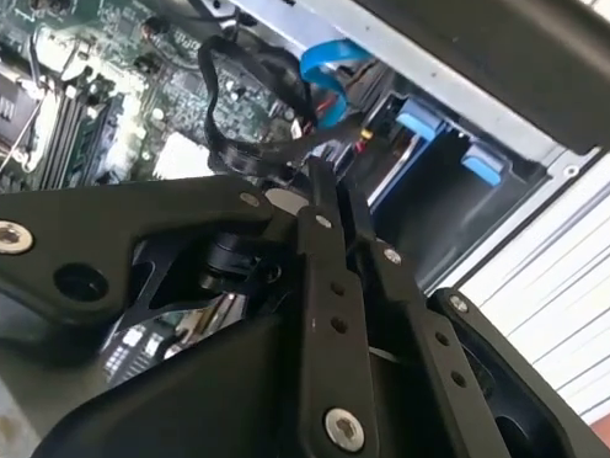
A string stretched from the spot at (x=118, y=160) to the spot at (x=404, y=362) would measure 366 mm.
Of the two, the spot at (x=404, y=362) and the spot at (x=145, y=81), the farther is the spot at (x=145, y=81).
In the real scene, the spot at (x=260, y=37) and the spot at (x=587, y=12) are separated by 223 mm, point to point.
